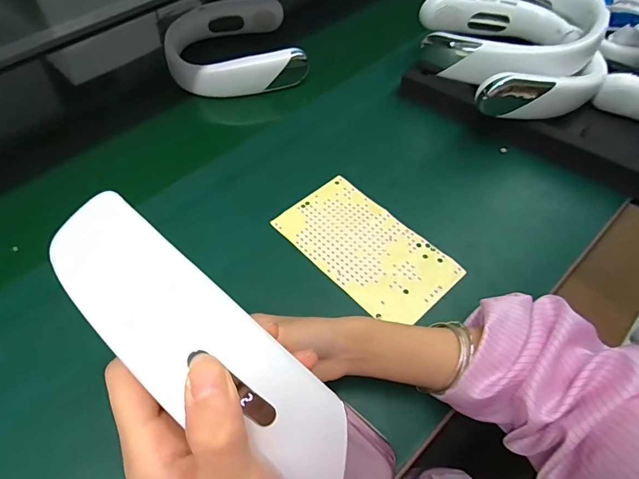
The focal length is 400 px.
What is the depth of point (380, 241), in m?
0.440
